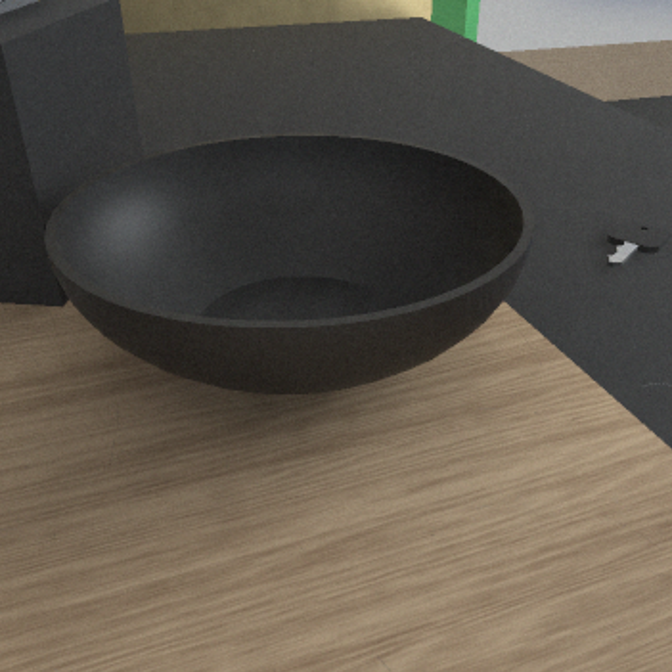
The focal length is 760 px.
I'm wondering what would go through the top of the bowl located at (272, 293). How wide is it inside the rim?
Approximately 0.164m.
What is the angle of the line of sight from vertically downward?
Approximately 58 degrees.
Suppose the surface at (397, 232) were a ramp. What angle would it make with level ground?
Approximately 43 degrees.
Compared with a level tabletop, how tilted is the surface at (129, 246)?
Approximately 52 degrees.
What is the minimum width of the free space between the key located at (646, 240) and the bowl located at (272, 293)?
Approximately 0.079m.
